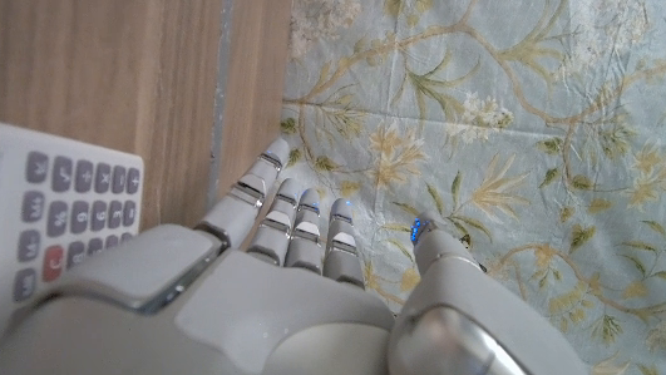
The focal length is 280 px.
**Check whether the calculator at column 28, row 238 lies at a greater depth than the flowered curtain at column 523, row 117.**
Nope.

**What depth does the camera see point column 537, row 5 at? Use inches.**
17.0 inches.

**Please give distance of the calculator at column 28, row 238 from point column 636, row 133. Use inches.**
27.6 inches.

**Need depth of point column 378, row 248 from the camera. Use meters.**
0.489 meters.

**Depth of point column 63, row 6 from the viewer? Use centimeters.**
8.4 centimeters.

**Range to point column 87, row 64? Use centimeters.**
9.4 centimeters.

